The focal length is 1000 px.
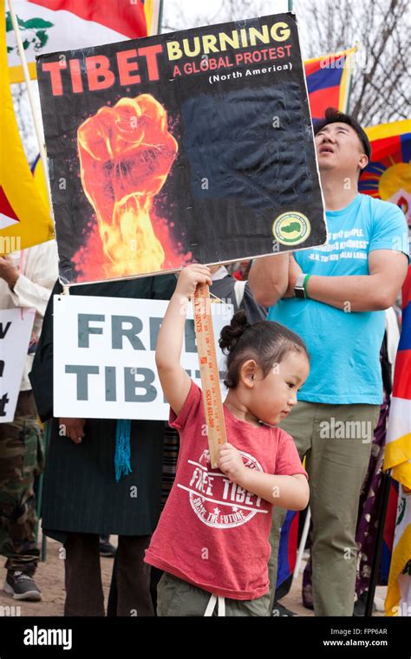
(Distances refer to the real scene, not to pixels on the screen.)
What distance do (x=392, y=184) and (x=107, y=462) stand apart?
2.40 m

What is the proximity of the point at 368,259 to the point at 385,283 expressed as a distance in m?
0.18

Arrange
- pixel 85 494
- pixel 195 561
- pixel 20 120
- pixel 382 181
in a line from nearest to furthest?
1. pixel 195 561
2. pixel 85 494
3. pixel 382 181
4. pixel 20 120

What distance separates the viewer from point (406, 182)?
17.9 feet

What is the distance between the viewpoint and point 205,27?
333 cm

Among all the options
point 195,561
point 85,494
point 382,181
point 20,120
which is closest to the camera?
point 195,561

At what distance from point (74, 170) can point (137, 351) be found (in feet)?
3.01

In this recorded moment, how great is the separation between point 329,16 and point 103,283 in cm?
843

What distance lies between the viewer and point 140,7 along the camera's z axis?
18.6ft

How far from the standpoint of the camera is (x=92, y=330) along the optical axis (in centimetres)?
401

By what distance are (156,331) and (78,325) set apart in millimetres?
321

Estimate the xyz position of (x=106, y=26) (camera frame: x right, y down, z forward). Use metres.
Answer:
(-0.56, -1.70, 5.61)

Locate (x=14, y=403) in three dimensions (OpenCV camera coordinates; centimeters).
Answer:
(-101, 39, 530)

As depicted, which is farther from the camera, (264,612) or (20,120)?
(20,120)

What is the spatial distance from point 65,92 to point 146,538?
6.15 ft

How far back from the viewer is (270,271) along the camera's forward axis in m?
4.02

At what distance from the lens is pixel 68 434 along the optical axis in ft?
13.5

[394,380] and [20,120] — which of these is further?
[20,120]

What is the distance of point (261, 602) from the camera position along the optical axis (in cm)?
305

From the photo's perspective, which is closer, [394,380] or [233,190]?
[233,190]

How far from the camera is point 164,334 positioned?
2945 mm

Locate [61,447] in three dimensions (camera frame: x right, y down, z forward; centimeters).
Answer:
(-59, 49, 414)

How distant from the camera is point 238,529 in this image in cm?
296
